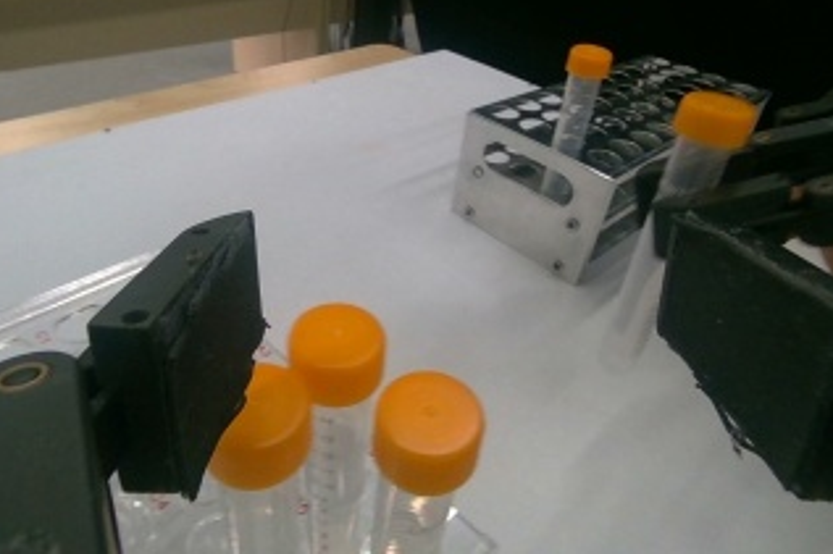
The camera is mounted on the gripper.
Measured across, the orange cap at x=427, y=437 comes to 1.9 cm.
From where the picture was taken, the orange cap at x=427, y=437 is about 10.1 cm away.
